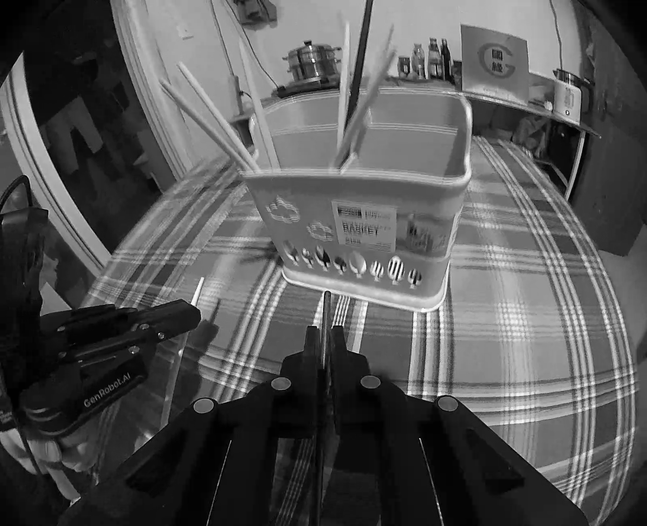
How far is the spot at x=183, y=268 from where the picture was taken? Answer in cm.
26.9 cm
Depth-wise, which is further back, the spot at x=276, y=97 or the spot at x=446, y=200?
The spot at x=276, y=97
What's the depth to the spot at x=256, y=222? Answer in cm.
29.8 cm
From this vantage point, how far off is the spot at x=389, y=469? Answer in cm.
4.5 cm
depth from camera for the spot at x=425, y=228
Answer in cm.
12.5 cm
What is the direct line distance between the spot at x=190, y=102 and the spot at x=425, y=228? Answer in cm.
118.8 cm
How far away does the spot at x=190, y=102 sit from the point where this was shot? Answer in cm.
80.5 cm
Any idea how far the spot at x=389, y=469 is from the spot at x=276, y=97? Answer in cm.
150.6 cm
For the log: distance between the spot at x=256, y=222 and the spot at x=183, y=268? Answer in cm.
10.9 cm
